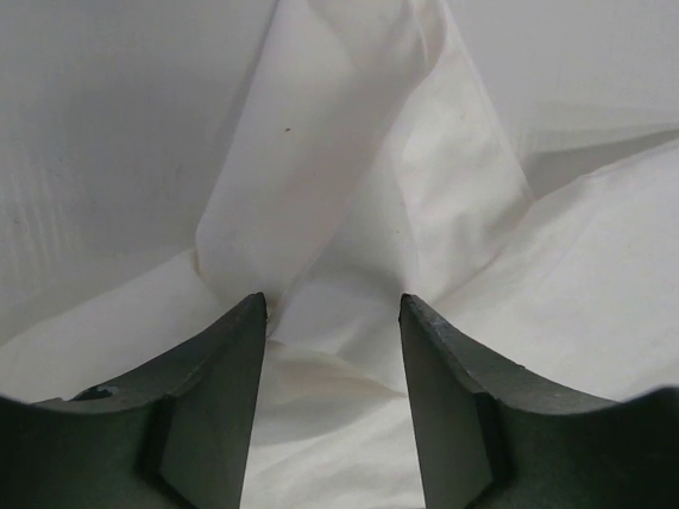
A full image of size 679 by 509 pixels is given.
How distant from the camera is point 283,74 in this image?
0.502 feet

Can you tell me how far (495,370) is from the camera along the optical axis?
0.280ft

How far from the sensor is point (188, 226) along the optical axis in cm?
16.0

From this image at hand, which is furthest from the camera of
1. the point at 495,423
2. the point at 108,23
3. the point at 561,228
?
the point at 561,228

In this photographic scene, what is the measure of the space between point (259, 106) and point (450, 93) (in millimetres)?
69

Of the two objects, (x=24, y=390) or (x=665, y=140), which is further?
(x=665, y=140)

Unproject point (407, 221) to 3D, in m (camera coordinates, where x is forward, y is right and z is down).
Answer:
(0.175, 0.025, -0.012)

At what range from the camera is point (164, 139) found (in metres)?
0.150

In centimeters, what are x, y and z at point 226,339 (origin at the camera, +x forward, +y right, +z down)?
(10.3, -2.5, 1.9)

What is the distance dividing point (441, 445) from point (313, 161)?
0.105 m

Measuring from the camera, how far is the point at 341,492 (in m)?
0.204

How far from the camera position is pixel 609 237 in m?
0.208

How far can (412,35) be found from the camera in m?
0.160

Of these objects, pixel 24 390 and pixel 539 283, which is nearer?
pixel 24 390

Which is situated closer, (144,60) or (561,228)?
(144,60)

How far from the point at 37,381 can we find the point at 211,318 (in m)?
0.063

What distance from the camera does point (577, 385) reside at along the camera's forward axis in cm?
22.7

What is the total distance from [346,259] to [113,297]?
83 mm

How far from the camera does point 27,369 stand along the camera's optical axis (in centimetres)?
16.0

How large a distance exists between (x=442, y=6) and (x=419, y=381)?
12.6cm

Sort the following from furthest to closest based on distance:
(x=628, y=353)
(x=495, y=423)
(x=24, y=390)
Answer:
(x=628, y=353) > (x=24, y=390) > (x=495, y=423)

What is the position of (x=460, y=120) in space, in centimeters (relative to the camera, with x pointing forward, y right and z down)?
(17.4, 4.5, -5.0)

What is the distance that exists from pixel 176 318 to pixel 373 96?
4.16 inches
